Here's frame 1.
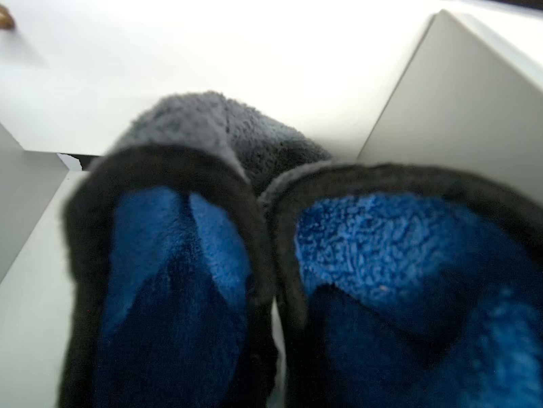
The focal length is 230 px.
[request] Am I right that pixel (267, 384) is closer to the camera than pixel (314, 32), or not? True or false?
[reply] true
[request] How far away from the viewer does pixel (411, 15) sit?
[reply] 8.9 centimetres, roughly.
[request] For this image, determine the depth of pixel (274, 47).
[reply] The depth is 9.6 centimetres.
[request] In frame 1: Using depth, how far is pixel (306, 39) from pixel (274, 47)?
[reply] 1.4 centimetres
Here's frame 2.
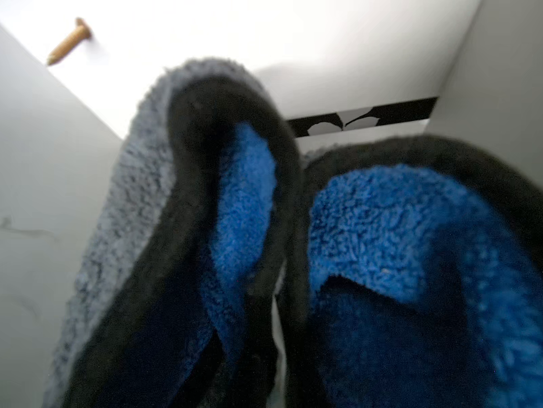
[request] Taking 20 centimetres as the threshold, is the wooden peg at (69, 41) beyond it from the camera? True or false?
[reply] false
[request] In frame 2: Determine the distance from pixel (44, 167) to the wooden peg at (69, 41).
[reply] About 5.0 centimetres, straight-line.
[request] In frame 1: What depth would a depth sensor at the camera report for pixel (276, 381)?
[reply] I'd estimate 6.5 centimetres.
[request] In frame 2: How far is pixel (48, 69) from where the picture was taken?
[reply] That's 9.7 centimetres.
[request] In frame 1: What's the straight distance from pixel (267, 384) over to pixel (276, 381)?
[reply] About 0.3 centimetres.
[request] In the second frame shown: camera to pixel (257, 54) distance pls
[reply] Somewhere near 8.2 centimetres.
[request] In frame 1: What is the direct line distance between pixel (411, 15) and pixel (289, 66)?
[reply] About 5.2 centimetres.
